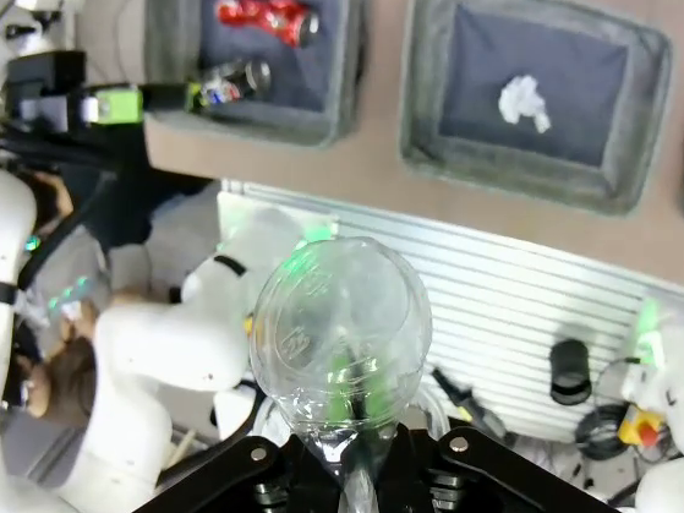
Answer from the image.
> Tell me the distance between the camera and the spot at pixel (344, 355).
[A] 8.0 inches [B] 2.3 inches [C] 4.2 inches
C
> I wonder if the spot at pixel (427, 26) is further away from the camera than the spot at pixel (618, 424).
[A] Yes [B] No
B
> Now determine: the spot at pixel (289, 72) or the spot at pixel (326, 487), which is farther from the camera?
[A] the spot at pixel (326, 487) [B] the spot at pixel (289, 72)
B
> What is the depth value of the spot at pixel (272, 37)?
[A] 3.1 inches [B] 11.2 inches [C] 5.9 inches [D] 21.2 inches
D
> From where this photo was taken, how far away is the spot at pixel (514, 254)?
[A] 18.2 inches [B] 28.6 inches
B
> Determine the distance from the spot at pixel (427, 26) to the spot at pixel (514, 254).
[A] 7.7 inches [B] 3.6 inches [C] 16.6 inches [D] 1.7 inches
C
